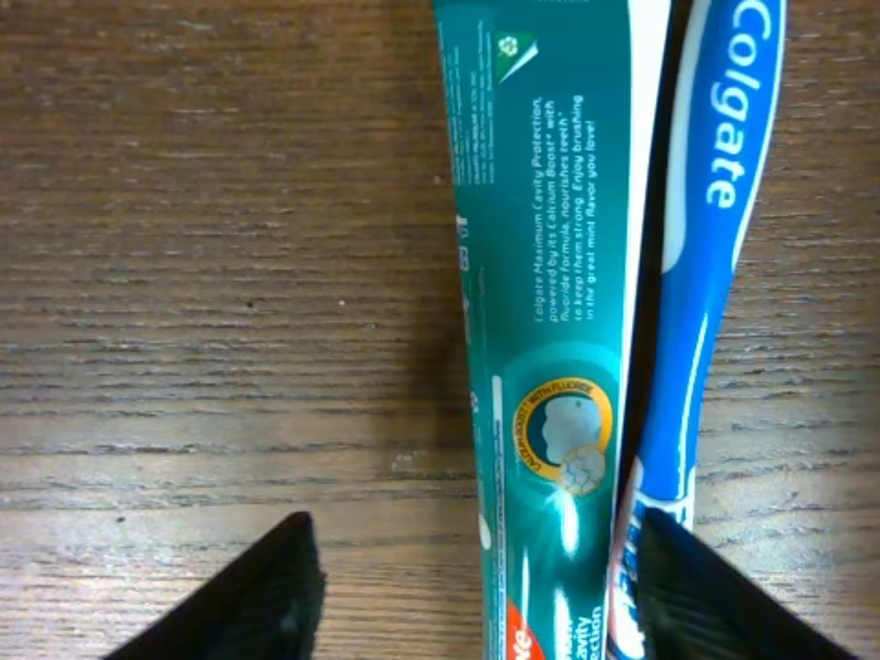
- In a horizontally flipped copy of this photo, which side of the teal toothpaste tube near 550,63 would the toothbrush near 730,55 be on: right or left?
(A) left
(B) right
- (A)
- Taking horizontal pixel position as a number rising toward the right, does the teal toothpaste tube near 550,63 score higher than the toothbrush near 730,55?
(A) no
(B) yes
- (A)
